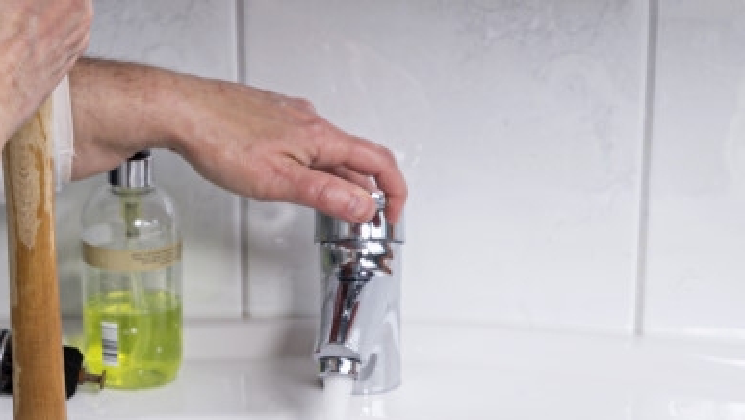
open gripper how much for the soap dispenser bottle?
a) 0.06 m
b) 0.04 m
a
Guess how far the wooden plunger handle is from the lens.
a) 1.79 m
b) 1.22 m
b
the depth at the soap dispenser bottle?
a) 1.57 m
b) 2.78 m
a
